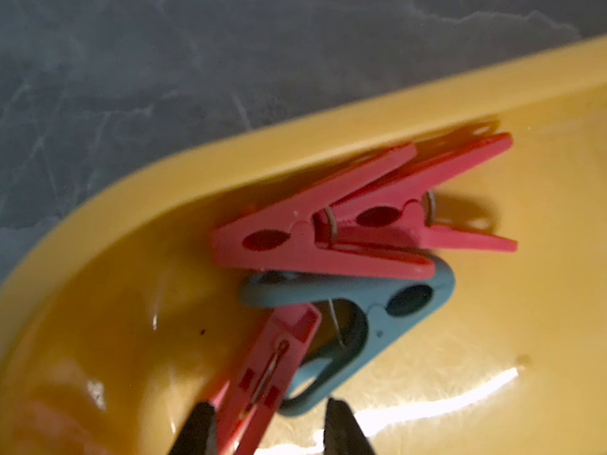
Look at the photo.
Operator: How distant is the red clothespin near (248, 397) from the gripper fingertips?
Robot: 1.5 cm
